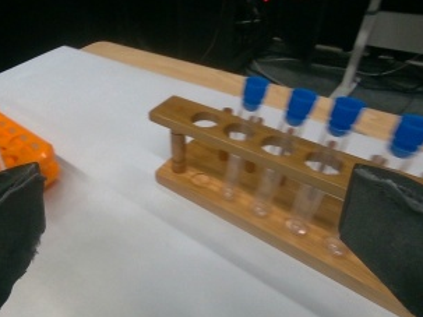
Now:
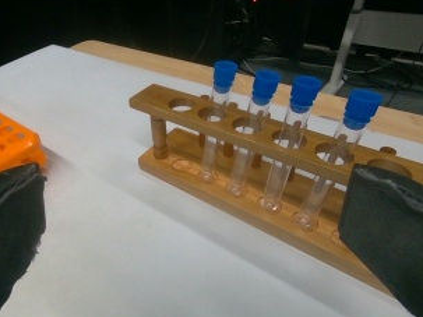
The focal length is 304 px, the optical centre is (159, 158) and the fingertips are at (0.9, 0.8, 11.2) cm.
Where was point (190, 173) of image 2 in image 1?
[210, 190]
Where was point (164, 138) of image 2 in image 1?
[183, 152]
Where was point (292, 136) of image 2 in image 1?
[326, 158]
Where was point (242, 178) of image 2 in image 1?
[267, 197]
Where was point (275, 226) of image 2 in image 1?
[301, 250]
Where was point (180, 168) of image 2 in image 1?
[200, 183]
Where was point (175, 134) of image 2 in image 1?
[193, 146]
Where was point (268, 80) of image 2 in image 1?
[304, 100]
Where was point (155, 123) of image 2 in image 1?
[175, 137]
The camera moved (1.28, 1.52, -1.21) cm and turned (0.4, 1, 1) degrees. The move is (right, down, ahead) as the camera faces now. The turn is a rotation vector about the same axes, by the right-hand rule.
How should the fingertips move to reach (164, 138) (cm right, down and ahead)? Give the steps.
Same point in image 1: (183, 152)
Lens distortion: small
Without the rotation = (183, 152) rotated by (-0.4, -1, -1) degrees = (178, 154)
Shift in y = 154 - 138 = 16 px
Pixels from centre = 154 - 158 = -4 px
Depth = (focal length × move down - pixels from centre × move ahead) / shift = (304 × 1.52 - (-4) × (-1.21)) / 16 = (462.08 - 4.84) / 16 = 457.24 / 16 = 28.6 cm
Right of the camera = (x - centre x) × depth / focal length = (164 - 159) × 28.6 / 304 = 0.5 cm
Down from the camera = (y - centre y) × depth / focal length = (138 - 158) × 28.6 / 304 = -1.9 cm
From the fingertips = (right, down, depth) - fingertips = (0.5, -1.9, 28.6) - (0.9, 0.8, 11.2) = (-0.4, -2.7, 17.4) cm
Between the fingers? no
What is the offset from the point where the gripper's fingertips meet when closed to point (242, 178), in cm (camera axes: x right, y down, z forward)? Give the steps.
Same point in image 1: (267, 197)
Lens distortion: small
Without the rotation = (267, 197) rotated by (-0.4, -1, -1) degrees = (262, 197)
Shift in x = 262 - 242 = 20 px
Pixels from centre = 262 - 159 = 103 px
Depth = (focal length × move right - pixels from centre × move ahead) / shift = (304 × 1.28 - 103 × (-1.21)) / 20 = (389.12 - (-124.63)) / 20 = 513.75 / 20 = 25.7 cm
Right of the camera = (x - centre x) × depth / focal length = (242 - 159) × 25.7 / 304 = 7.0 cm
Down from the camera = (y - centre y) × depth / focal length = (178 - 158) × 25.7 / 304 = 1.7 cm
From the fingertips = (right, down, depth) - fingertips = (7.0, 1.7, 25.7) - (0.9, 0.8, 11.2) = (6.1, 0.9, 14.5) cm
Between the fingers? no
